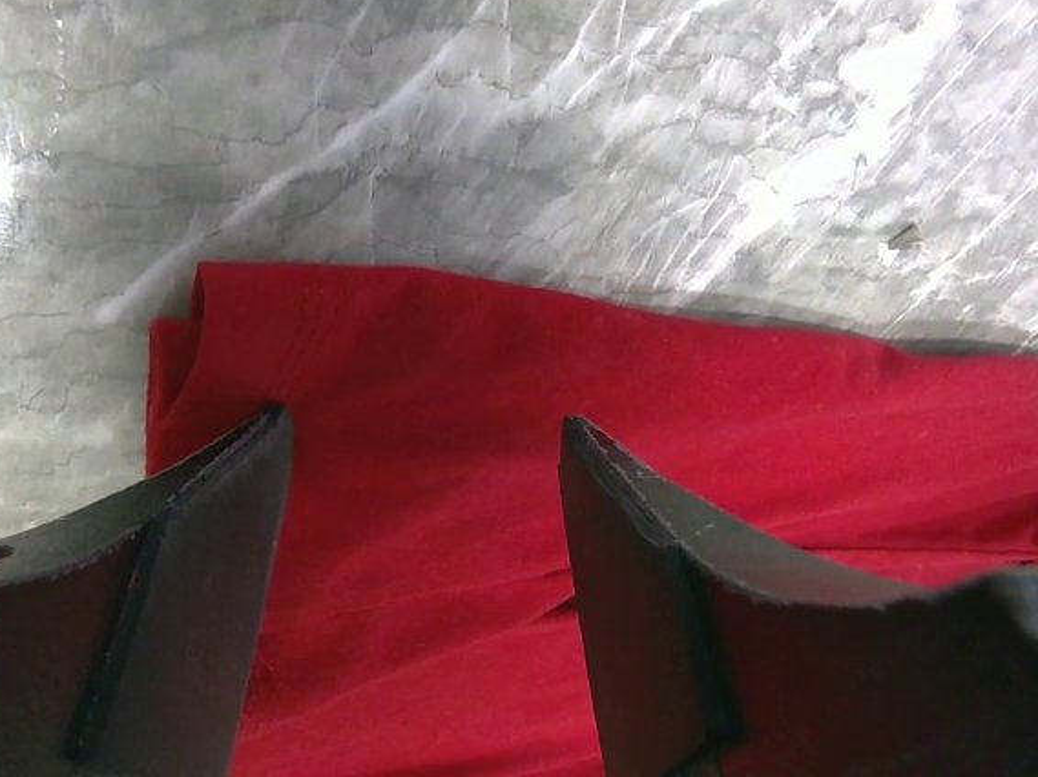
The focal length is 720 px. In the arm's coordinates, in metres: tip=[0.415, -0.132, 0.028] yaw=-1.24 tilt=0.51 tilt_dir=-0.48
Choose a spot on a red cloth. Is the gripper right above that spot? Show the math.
Red cloth: at (420, 641)
Spot straight below the gripper: (403, 394)
Offset right in the image ≈ 0.003 m
Offset up in the image ≈ -0.090 m
Image right, in the arm's axes = (cos(yaw), sin(yaw)) = (cos(-1.24), sin(-1.24)) = (0.325, -0.946)
Image up, in the arm's axes = (-sin(yaw), cos(yaw)) = (0.946, 0.325)
Move = offset right × image right + offset up × image up = 0.003 × (0.325, -0.946) + (-0.090) × (0.946, 0.325) = (-0.084, -0.032) m
Goal = tip + move = (0.415, -0.132) + (-0.084, -0.032) = (0.331, -0.164) m
Distance to move = √((-0.084)² + (-0.032)²) = 0.090 m
Lined up (within 0.02 m)? 0.090 ≥ 0.02, so no
